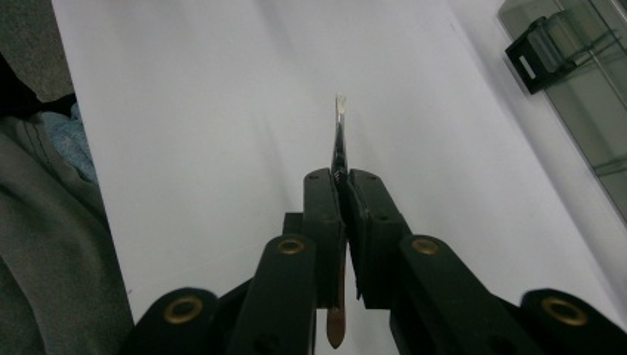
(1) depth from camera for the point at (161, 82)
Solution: It's roughly 16.8 centimeters from the lens.
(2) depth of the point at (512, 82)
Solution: I'd estimate 16.5 centimeters.
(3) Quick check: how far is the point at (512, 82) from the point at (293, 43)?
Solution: About 11.5 centimeters, straight-line.
